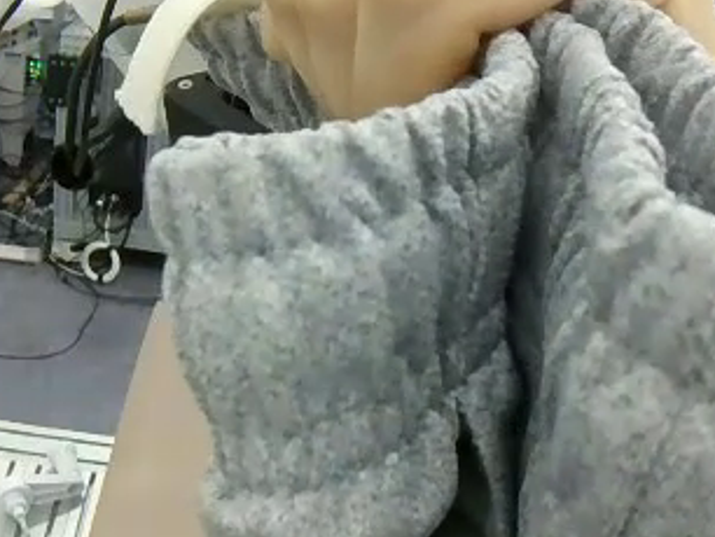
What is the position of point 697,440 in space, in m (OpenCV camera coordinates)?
(0.026, 0.013, 0.061)

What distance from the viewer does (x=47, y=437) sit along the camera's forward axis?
851 millimetres

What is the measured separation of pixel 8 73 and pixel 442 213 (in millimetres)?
3036

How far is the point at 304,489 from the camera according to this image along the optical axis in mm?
81

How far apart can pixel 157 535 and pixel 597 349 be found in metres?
0.60

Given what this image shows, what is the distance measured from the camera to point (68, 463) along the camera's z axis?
32.47 inches

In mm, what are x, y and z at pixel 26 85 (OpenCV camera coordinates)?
(-1164, -646, 2781)

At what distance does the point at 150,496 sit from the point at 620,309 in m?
0.63

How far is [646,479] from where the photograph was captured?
63mm

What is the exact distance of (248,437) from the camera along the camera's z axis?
0.08m

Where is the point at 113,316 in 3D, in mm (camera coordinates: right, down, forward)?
(-672, 128, 2263)

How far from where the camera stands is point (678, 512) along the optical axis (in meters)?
0.06

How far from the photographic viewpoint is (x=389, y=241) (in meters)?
0.08

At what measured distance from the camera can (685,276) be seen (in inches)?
2.40

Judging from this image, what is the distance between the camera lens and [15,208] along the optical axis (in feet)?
8.56

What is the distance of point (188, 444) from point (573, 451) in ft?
2.21
